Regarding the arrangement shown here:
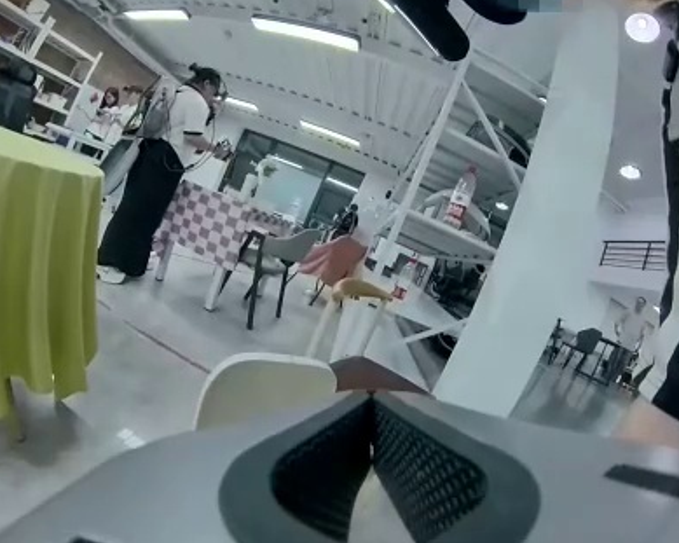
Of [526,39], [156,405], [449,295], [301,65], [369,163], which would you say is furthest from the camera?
[369,163]

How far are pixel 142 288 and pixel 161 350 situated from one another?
2.321ft

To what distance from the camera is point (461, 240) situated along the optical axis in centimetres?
111.4

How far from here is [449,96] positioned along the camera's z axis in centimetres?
101.3

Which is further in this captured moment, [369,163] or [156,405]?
[369,163]

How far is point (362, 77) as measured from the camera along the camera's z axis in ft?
10.238

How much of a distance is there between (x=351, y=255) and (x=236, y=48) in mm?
3806

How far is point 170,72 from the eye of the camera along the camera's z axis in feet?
14.110

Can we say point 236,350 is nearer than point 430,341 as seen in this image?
Yes

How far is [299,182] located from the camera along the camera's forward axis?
16.945ft

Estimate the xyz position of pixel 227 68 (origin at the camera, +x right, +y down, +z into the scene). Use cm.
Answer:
(-218.8, -377.5, 407.7)

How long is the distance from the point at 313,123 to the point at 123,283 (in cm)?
435.9

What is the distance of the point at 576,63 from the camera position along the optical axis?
2.392ft

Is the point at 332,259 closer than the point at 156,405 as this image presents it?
No

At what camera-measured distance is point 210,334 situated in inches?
58.26

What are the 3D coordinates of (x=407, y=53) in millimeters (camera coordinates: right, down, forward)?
(675, -2338, 2251)

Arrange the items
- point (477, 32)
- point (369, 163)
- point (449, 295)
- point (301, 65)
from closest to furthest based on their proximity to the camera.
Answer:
point (477, 32) → point (301, 65) → point (449, 295) → point (369, 163)

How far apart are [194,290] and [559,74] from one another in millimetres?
2731

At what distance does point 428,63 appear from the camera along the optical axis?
224.6cm

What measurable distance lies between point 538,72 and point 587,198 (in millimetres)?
1995

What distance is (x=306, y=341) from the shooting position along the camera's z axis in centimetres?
195.6

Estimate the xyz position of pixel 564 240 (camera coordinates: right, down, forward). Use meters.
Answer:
(0.854, -0.118, 0.792)

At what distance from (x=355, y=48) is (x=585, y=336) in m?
5.006
